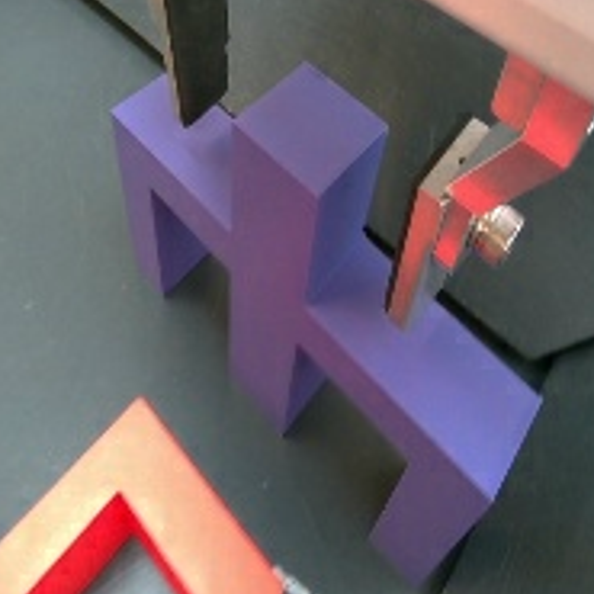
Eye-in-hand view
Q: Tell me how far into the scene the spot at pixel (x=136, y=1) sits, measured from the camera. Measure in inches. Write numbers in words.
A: twelve inches
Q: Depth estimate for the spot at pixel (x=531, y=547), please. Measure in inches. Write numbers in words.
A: seven inches
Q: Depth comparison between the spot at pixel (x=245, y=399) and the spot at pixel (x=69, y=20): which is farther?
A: the spot at pixel (x=69, y=20)
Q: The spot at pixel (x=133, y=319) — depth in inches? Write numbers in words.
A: nine inches
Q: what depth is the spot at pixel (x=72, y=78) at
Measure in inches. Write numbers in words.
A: eleven inches
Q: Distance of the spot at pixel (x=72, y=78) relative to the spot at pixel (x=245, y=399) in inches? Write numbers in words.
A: seven inches
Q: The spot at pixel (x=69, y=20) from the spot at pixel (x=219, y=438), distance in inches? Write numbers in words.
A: ten inches
